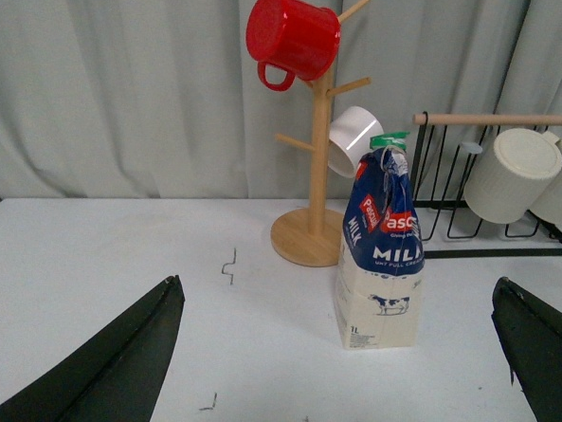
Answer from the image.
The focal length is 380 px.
Q: Along the line the hand is pointing, how far ahead of the fingertips does the cup at pixel (293, 35) lie?
(A) 66 mm
(B) 295 mm
(C) 140 mm
A: B
Q: Which way should you move, and how far in each direction, so you point directly at the cup at pixel (293, 35)?
(A) 11 mm to the left and 27 mm up
(B) 11 mm to the left and 27 mm down
A: A
